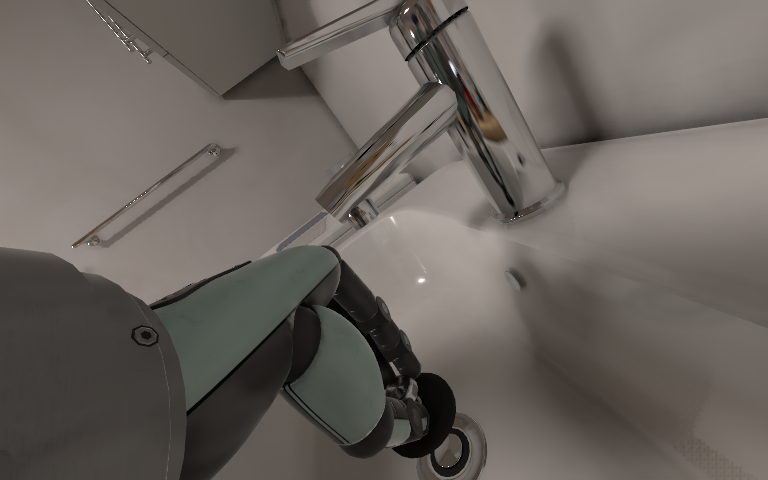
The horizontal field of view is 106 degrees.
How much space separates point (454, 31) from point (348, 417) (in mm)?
190

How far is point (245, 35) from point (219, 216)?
0.66 meters

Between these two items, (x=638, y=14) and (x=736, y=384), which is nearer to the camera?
(x=736, y=384)

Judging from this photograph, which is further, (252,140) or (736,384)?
(252,140)

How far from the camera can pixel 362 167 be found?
174mm

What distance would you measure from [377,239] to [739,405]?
15.39 inches

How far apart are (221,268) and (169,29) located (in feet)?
2.78

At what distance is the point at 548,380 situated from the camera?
23.6cm

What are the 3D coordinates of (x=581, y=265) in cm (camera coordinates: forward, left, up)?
(14.3, -9.7, -1.3)

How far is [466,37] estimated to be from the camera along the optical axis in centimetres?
16.2

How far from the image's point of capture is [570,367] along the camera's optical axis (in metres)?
0.22

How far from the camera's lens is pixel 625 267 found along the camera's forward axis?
12.2 cm

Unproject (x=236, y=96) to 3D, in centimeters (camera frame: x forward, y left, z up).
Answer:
(111.4, 56.4, 54.9)

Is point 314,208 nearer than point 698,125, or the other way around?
point 698,125

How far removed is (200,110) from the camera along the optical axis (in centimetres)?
109.9

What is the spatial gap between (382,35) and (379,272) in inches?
14.13

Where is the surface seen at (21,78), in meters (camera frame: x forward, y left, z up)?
(0.978, 1.217, 0.542)

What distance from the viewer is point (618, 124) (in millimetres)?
219

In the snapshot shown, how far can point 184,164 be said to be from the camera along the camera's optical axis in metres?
1.06

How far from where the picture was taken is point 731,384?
10.4 centimetres

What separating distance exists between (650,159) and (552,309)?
0.11 m

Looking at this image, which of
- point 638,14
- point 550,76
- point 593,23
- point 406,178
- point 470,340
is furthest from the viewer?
point 406,178

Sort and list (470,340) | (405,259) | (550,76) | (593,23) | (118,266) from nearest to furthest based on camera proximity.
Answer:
(593,23), (550,76), (470,340), (405,259), (118,266)
